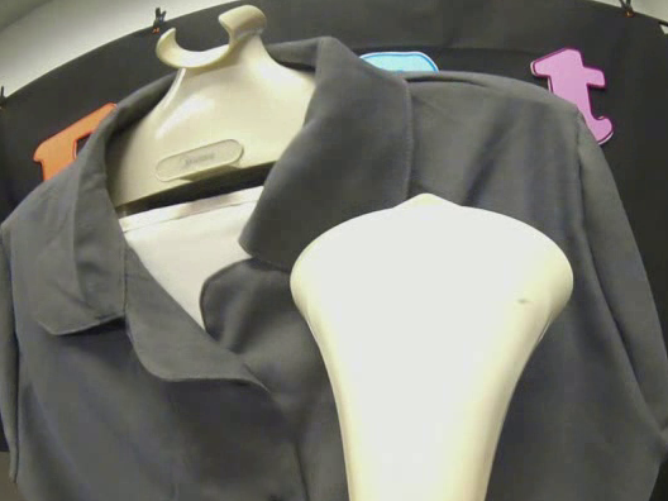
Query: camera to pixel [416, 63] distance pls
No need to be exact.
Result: 744 mm
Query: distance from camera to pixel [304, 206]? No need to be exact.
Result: 176 mm
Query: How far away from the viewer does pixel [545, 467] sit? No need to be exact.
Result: 160 mm
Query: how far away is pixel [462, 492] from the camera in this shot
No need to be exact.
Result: 86 mm
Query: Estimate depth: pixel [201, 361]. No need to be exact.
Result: 169 mm
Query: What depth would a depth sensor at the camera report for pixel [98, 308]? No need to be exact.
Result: 184 mm
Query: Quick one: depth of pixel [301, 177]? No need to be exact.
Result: 173 mm
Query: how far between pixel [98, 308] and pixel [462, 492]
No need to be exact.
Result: 187 mm
